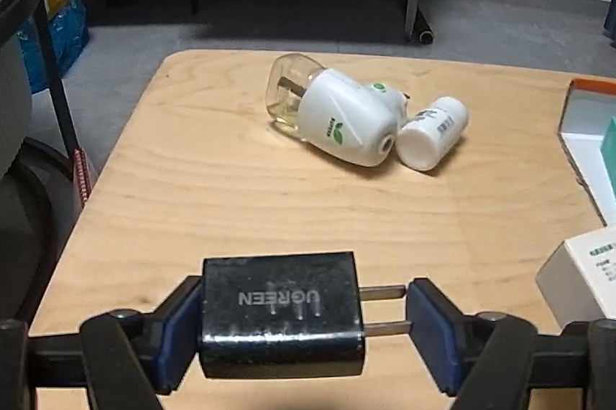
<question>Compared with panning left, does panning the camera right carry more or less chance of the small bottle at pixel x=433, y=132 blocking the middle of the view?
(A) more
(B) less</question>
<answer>(A) more</answer>
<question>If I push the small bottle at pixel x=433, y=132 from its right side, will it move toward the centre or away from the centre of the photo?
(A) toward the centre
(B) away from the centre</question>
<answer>(A) toward the centre</answer>
